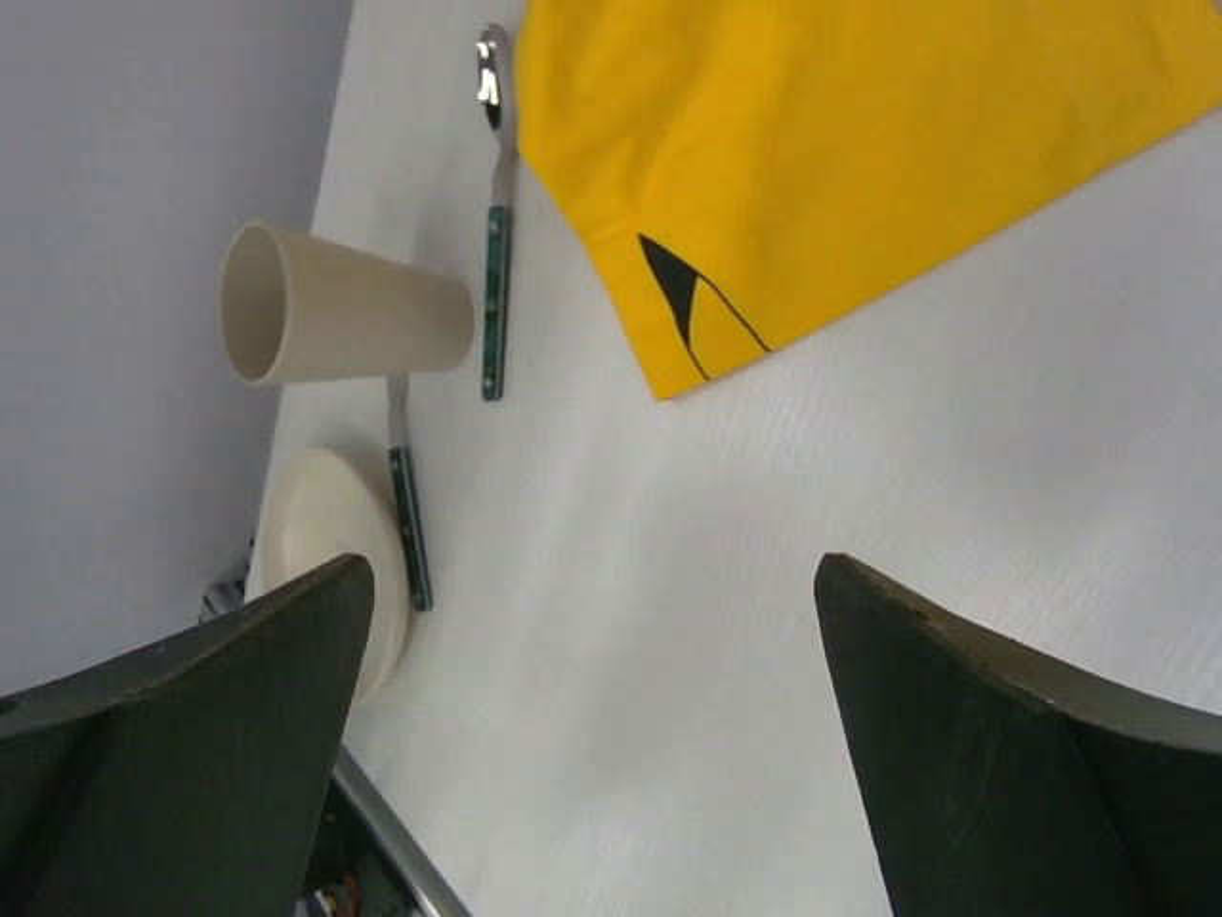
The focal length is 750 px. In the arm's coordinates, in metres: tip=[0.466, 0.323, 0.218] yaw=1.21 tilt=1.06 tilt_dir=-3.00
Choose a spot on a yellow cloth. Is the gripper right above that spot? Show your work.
Yellow cloth: pixel (799, 153)
Spot straight below the gripper: (912, 517)
Offset right in the image ≈ -0.045 m
Offset up in the image ≈ 0.154 m
Image right, in the arm's axes = (cos(yaw), sin(yaw)) = (cos(1.21), sin(1.21)) = (0.353, 0.936)
Image up, in the arm's axes = (-sin(yaw), cos(yaw)) = (-0.936, 0.353)
Move = offset right * image right + offset up * image up = -0.045 * (0.353, 0.936) + 0.154 * (-0.936, 0.353) = (-0.160, 0.012) m
New position = tip + move = (0.466, 0.323) + (-0.160, 0.012) = (0.306, 0.335) m
Distance to move = sqrt((-0.160)^2 + 0.012^2) = 0.160 m
Lined up (within 0.02 m)? 0.160 >= 0.02, so no
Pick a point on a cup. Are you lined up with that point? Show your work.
Cup: pixel (316, 306)
Spot straight below the gripper: (912, 517)
Offset right in the image ≈ -0.262 m
Offset up in the image ≈ 0.099 m
Image right, in the arm's axes = (cos(yaw), sin(yaw)) = (cos(1.21), sin(1.21)) = (0.353, 0.936)
Image up, in the arm's axes = (-sin(yaw), cos(yaw)) = (-0.936, 0.353)
Move = offset right * image right + offset up * image up = -0.262 * (0.353, 0.936) + 0.099 * (-0.936, 0.353) = (-0.185, -0.210) m
New position = tip + move = (0.466, 0.323) + (-0.185, -0.210) = (0.281, 0.113) m
Distance to move = sqrt((-0.185)^2 + (-0.210)^2) = 0.280 m
Lined up (within 0.02 m)? 0.280 >= 0.02, so no
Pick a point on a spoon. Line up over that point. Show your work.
Spoon: pixel (493, 48)
Spot straight below the gripper: (912, 517)
Offset right in the image ≈ -0.218 m
Offset up in the image ≈ 0.250 m
Image right, in the arm's axes = (cos(yaw), sin(yaw)) = (cos(1.21), sin(1.21)) = (0.353, 0.936)
Image up, in the arm's axes = (-sin(yaw), cos(yaw)) = (-0.936, 0.353)
Move = offset right * image right + offset up * image up = -0.218 * (0.353, 0.936) + 0.250 * (-0.936, 0.353) = (-0.311, -0.116) m
New position = tip + move = (0.466, 0.323) + (-0.311, -0.116) = (0.155, 0.207) m
Distance to move = sqrt((-0.311)^2 + (-0.116)^2) = 0.332 m
Lined up already (within 0.02 m)? 0.332 >= 0.02, so no
